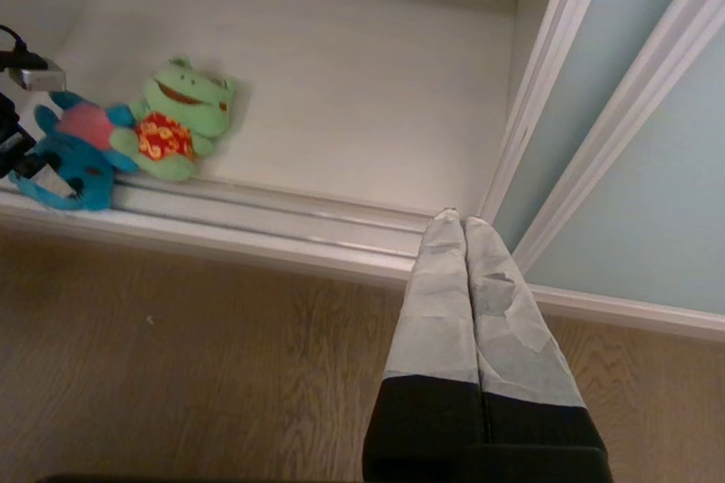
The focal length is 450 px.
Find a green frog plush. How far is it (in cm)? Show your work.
Location: (181, 112)
Edge pixels: (143, 169), (206, 75)
Size in the image = √((206 − 143)² + (169 − 75)²) = 113 px
Actual size ≈ 17.3 cm
Depth = focal length × actual size / size in the image = 450 × 17.3 / 113 = 68.9 cm
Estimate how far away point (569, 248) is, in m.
0.532
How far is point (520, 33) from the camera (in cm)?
73.0
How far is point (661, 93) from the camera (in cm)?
28.2
